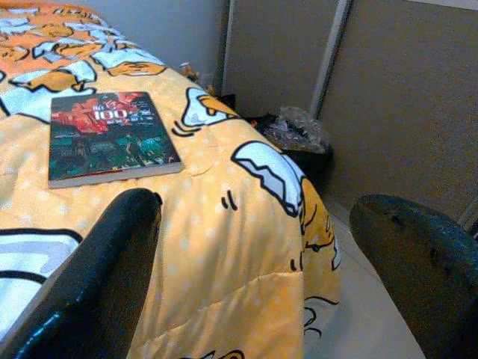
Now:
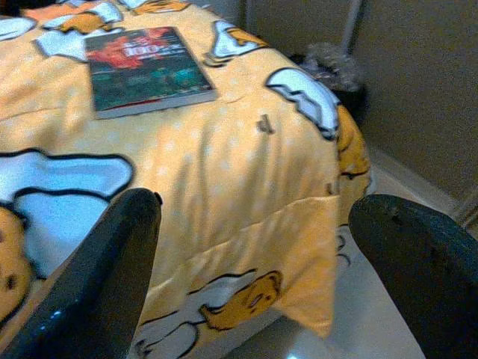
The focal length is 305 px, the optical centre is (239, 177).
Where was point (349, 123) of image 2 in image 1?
[313, 196]
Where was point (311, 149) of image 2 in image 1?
[274, 225]
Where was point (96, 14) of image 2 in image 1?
[70, 72]
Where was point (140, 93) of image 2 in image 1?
[101, 162]
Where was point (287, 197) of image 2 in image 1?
[249, 274]
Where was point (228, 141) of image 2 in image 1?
[189, 217]
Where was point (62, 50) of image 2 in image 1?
[26, 109]
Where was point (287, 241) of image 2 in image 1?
[248, 319]
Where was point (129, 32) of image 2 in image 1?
[100, 95]
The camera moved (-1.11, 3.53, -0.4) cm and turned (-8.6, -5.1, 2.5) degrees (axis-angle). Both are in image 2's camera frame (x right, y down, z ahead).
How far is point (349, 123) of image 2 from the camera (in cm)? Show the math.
Match in image 1: (313, 196)
Lens distortion: small
With the camera's turn undone = (313, 196) rotated by (8.6, 5.1, -2.5) degrees = (343, 146)
Parallax in y = 146 - 123 = 23 px
Pixels from centre = 146 - 177 = -31 px
Depth = (focal length · move down - pixels from centre · move ahead) / parallax = (305 · 3.53 - (-31) · (-0.4)) / 23 = (1076.65 - 12.4) / 23 = 1064.25 / 23 = 46.3 cm
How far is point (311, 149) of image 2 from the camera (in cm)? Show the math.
Match in image 1: (274, 225)
Lens distortion: small
With the camera's turn undone = (274, 225) rotated by (8.6, 5.1, -2.5) degrees = (302, 177)
Parallax in y = 177 - 149 = 28 px
Pixels from centre = 177 - 177 = 0 px
Depth = (focal length · move down - pixels from centre · move ahead) / parallax = (305 · 3.53 - 0 · (-0.4)) / 28 = (1076.65 - 0) / 28 = 1076.65 / 28 = 38.5 cm
